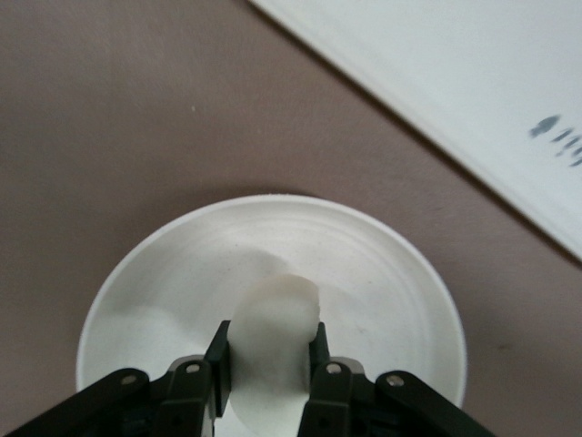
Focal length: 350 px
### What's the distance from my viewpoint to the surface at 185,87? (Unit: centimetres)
17.0

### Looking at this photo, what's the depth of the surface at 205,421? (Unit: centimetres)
9.1

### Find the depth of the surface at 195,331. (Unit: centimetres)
18.7

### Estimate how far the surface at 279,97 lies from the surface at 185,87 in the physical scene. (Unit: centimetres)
4.5

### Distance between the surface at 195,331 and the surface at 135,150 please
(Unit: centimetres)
9.8

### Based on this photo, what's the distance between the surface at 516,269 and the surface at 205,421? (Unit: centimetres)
18.4

